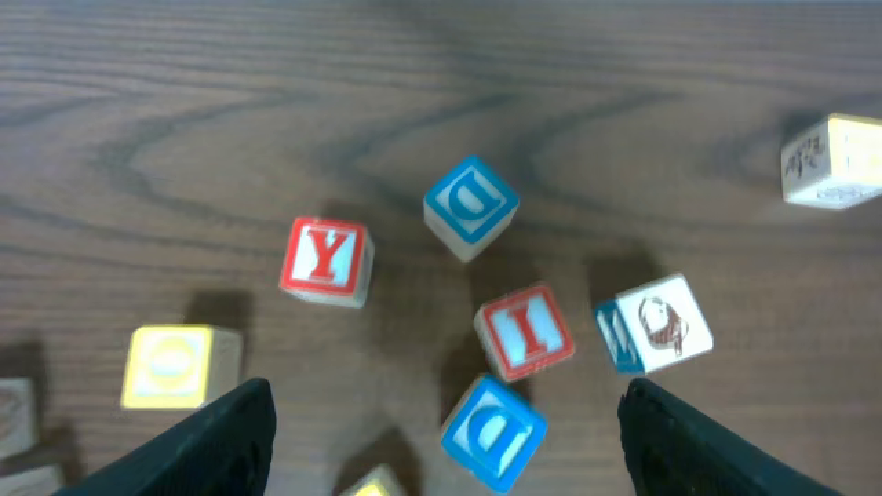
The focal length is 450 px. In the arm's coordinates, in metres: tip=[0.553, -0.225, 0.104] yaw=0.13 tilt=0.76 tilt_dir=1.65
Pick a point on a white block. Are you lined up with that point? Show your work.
White block: pixel (17, 387)
Spot straight below the gripper: (430, 398)
Error right in the picture ≈ -0.173 m
Error up in the picture ≈ 0.002 m
Picture right, in the arm's axes = (cos(yaw), sin(yaw)) = (cos(0.13), sin(0.13)) = (0.992, 0.130)
Picture up, in the arm's axes = (-sin(yaw), cos(yaw)) = (-0.130, 0.992)
Move = error right × picture right + error up × picture up = -0.173 × (0.992, 0.130) + 0.002 × (-0.130, 0.992) = (-0.172, -0.021) m
Target = tip + move = (0.553, -0.225) + (-0.172, -0.021) = (0.381, -0.246) m
Distance to move = √((-0.172)² + (-0.021)²) = 0.173 m
Lined up (within 0.02 m)? 0.173 ≥ 0.02, so no
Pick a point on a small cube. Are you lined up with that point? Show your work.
Small cube: pixel (656, 335)
Spot straight below the gripper: (430, 398)
Error right in the picture ≈ 0.086 m
Error up in the picture ≈ 0.024 m
Picture right, in the arm's axes = (cos(yaw), sin(yaw)) = (cos(0.13), sin(0.13)) = (0.992, 0.130)
Picture up, in the arm's axes = (-sin(yaw), cos(yaw)) = (-0.130, 0.992)
Move = error right × picture right + error up × picture up = 0.086 × (0.992, 0.130) + 0.024 × (-0.130, 0.992) = (0.082, 0.035) m
Target = tip + move = (0.553, -0.225) + (0.082, 0.035) = (0.635, -0.190) m
Distance to move = √(0.082² + 0.035²) = 0.089 m
Lined up (within 0.02 m)? 0.089 ≥ 0.02, so no
